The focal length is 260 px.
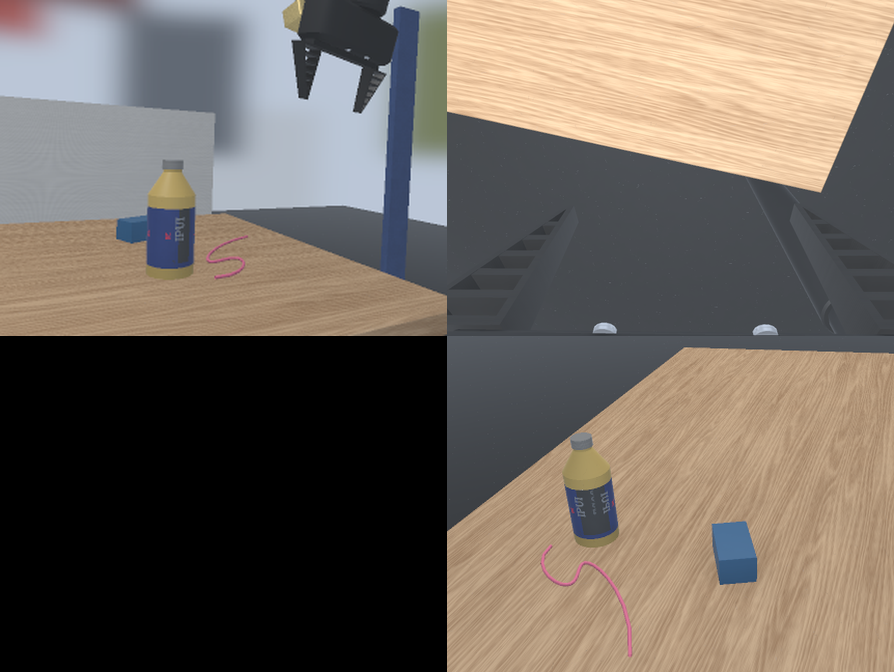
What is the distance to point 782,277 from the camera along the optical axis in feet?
4.030

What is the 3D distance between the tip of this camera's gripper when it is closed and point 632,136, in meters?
0.242

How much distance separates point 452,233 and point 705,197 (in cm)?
131.1

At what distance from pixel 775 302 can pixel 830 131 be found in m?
1.245

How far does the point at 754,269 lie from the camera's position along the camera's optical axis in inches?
48.34

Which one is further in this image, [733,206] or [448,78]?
[733,206]

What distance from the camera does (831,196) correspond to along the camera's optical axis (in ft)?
3.535

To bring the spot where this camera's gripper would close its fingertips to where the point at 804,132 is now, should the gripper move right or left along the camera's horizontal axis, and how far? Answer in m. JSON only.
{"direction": "right", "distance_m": 0.161}

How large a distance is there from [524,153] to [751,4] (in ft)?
3.758

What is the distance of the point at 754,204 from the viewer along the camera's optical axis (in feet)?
3.682

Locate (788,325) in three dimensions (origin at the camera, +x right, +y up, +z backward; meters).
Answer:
(0.607, -0.805, -1.315)

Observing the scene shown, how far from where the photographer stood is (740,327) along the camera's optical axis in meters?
1.349

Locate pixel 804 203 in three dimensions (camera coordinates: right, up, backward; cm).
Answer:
(57.6, -15.0, -109.9)

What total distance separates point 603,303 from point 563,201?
2.023 feet

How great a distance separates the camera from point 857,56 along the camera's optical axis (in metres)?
0.286

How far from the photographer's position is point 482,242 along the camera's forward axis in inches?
52.19

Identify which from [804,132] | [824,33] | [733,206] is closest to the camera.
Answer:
[824,33]

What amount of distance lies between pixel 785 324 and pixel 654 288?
2.291 ft

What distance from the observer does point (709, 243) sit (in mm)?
1205

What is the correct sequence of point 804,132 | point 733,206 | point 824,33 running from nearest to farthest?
point 824,33, point 804,132, point 733,206

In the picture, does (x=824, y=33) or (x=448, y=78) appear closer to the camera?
(x=824, y=33)

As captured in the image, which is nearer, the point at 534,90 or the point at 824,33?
the point at 824,33

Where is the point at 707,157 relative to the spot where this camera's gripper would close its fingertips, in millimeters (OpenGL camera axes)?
(44, 33, -227)

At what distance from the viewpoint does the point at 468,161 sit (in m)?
1.183

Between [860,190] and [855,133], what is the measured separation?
24.7 centimetres

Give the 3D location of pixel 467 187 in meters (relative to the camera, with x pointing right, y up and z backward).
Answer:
(-0.971, -0.094, -1.228)

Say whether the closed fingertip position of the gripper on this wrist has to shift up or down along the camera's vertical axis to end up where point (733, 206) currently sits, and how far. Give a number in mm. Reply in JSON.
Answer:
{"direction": "down", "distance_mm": 152}
